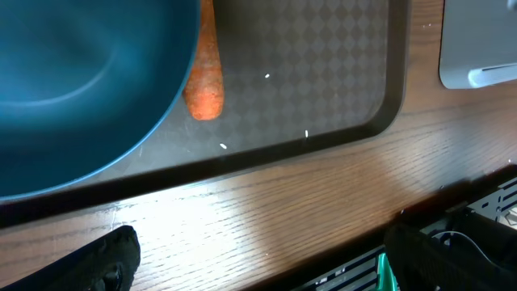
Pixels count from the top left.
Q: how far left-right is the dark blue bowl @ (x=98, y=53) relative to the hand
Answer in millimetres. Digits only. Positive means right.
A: -107
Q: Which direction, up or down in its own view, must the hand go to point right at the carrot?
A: up
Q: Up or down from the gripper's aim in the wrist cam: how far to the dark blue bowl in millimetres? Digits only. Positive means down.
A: -52
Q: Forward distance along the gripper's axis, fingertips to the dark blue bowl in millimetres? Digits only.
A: 110
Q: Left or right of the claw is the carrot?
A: left
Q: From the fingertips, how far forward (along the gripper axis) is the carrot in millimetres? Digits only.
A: 104
